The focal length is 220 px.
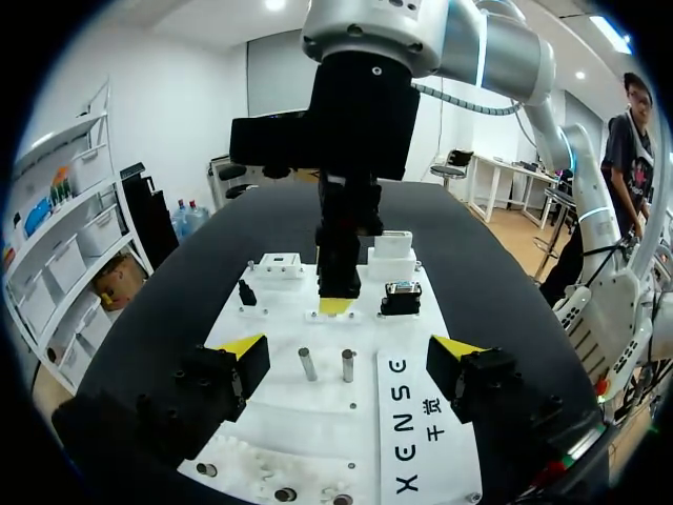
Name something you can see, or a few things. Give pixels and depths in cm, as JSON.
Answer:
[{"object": "white socket block", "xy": [391, 253], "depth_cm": 26.3}]

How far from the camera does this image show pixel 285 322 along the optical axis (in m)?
0.220

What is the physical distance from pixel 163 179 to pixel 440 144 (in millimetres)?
3318

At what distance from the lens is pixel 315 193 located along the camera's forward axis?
628 millimetres

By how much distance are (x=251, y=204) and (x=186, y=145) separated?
2146 millimetres

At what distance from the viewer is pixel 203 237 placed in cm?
41.5

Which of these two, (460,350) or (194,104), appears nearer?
(460,350)

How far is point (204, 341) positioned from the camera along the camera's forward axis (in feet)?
0.643

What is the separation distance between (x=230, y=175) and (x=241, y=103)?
5.246 ft

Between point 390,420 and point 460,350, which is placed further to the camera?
point 390,420

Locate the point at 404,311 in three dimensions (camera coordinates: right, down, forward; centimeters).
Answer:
(5.8, 5.5, 21.3)

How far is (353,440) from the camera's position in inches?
4.65

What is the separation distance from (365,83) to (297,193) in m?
0.579

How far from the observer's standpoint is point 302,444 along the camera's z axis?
114 millimetres

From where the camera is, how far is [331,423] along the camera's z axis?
130 mm

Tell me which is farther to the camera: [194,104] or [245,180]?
[245,180]

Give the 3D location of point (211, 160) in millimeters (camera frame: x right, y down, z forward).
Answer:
(-1669, -1196, 2183)

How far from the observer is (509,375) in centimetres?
6.0
